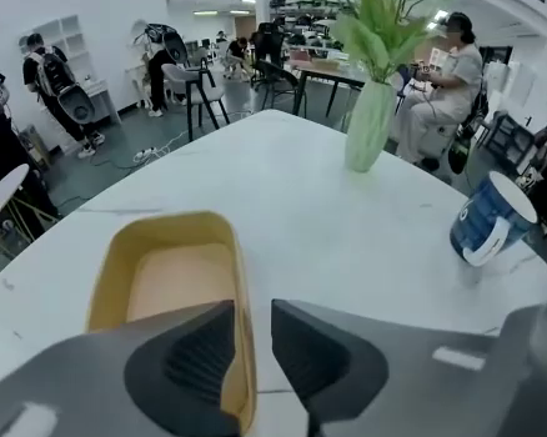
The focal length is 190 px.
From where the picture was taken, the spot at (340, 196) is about 9 inches away.
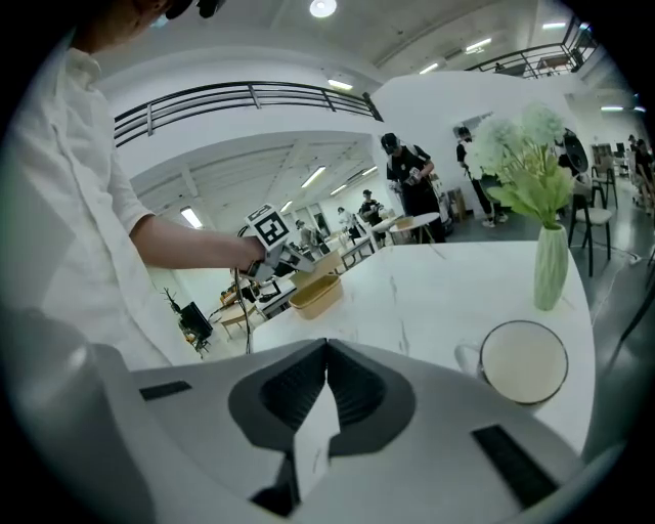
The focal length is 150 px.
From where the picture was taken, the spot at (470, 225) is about 88 inches away.
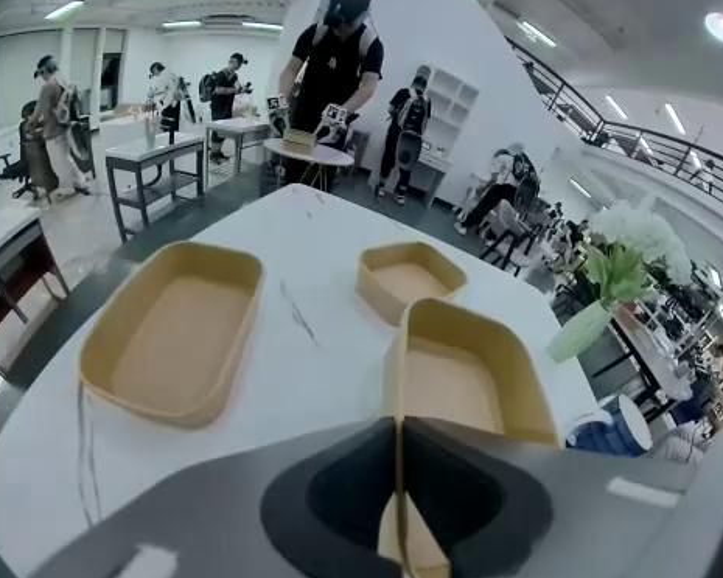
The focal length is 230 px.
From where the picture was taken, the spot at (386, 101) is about 117 inches away.
